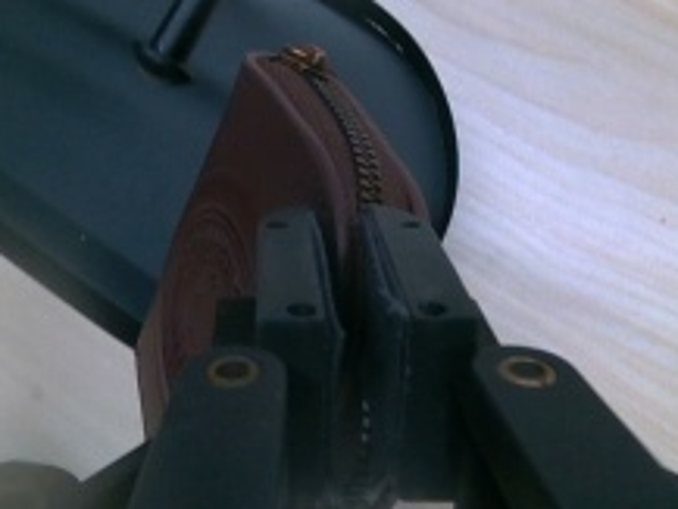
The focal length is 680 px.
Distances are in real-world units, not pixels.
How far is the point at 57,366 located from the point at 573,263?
207 millimetres

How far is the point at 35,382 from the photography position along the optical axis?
276 millimetres

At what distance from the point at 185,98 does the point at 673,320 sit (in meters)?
0.200

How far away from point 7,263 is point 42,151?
0.050 metres

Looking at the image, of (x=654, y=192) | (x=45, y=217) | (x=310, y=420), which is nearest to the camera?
(x=310, y=420)

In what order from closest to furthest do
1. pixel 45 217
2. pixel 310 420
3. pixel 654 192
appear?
pixel 310 420, pixel 654 192, pixel 45 217

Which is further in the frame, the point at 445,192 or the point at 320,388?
the point at 445,192

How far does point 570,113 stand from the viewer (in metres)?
0.256

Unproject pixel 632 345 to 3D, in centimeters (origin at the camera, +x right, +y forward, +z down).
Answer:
(10.4, 25.5, 3.2)

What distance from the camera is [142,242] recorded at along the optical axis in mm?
270

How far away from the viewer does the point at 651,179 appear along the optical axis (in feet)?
0.832

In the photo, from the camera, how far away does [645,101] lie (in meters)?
0.254

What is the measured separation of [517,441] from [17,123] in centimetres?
27.2

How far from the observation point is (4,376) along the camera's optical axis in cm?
27.7

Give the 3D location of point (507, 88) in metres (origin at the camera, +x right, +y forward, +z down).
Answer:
(0.063, 0.258, -0.062)

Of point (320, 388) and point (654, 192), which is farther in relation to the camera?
point (654, 192)

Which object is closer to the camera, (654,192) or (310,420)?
(310,420)

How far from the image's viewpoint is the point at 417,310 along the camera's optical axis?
83mm

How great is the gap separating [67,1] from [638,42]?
0.743ft

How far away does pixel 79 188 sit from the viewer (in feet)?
0.894

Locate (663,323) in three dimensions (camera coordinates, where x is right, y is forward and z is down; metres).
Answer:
(0.115, 0.254, 0.024)

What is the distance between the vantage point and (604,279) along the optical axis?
10.05 inches

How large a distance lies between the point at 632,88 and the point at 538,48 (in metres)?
0.036
